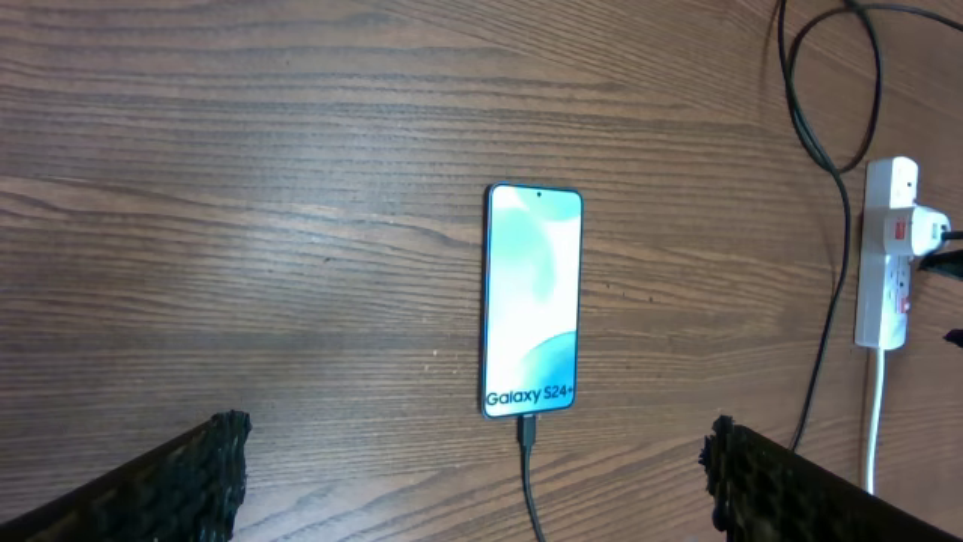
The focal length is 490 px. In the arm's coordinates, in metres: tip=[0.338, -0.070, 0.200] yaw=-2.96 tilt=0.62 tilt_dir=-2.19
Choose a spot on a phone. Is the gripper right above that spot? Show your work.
Phone: pixel (533, 216)
Going straight down, the gripper lands at: (315, 316)
Error right in the picture ≈ 0.142 m
Error up in the picture ≈ 0.063 m
Picture right, in the arm's axes = (cos(yaw), sin(yaw)) = (cos(-2.96), sin(-2.96)) = (-0.984, -0.181)
Picture up, in the arm's axes = (-sin(yaw), cos(yaw)) = (0.181, -0.984)
Move = error right × picture right + error up × picture up = 0.142 × (-0.984, -0.181) + 0.063 × (0.181, -0.984) = (-0.128, -0.088) m
Target = tip + move = (0.338, -0.070) + (-0.128, -0.088) = (0.210, -0.158) m
Distance to move = √((-0.128)² + (-0.088)²) = 0.155 m
Lined up (within 0.02 m)? 0.155 ≥ 0.02, so no
